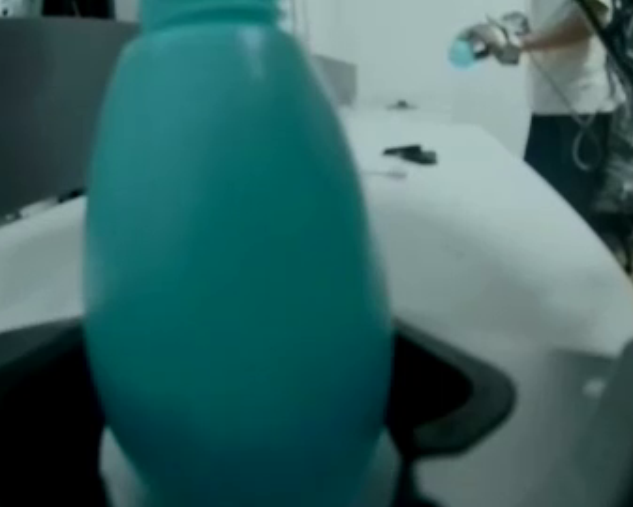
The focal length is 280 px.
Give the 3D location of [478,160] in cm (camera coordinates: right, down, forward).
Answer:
(27.3, -13.9, 44.2)

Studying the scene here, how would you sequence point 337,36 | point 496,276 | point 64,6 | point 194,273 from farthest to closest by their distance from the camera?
1. point 337,36
2. point 64,6
3. point 496,276
4. point 194,273

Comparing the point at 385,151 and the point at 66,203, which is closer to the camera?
the point at 66,203

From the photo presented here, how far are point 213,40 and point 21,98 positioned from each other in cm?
34.9

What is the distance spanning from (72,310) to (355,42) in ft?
5.850

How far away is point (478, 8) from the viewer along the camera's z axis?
1084mm

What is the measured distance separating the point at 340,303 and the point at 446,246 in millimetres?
196

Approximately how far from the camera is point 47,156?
228 millimetres

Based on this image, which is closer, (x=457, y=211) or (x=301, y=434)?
(x=301, y=434)

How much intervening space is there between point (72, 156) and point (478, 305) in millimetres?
439

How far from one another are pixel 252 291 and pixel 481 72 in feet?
5.735

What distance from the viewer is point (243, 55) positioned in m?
0.045

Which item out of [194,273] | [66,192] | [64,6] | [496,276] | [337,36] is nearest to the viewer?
[194,273]

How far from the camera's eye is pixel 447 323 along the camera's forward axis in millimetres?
163

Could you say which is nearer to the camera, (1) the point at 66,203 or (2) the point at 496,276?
(2) the point at 496,276

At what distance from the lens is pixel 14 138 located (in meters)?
0.182

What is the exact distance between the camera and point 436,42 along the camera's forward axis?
4.075 ft

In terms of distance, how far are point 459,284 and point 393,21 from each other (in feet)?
5.513

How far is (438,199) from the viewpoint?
309 millimetres

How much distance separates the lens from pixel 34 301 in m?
0.139

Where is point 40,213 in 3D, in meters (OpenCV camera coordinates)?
(-0.340, -0.031, 0.247)

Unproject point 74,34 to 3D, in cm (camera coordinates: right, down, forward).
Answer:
(-29.1, -26.0, 19.3)

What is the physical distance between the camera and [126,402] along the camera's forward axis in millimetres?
58
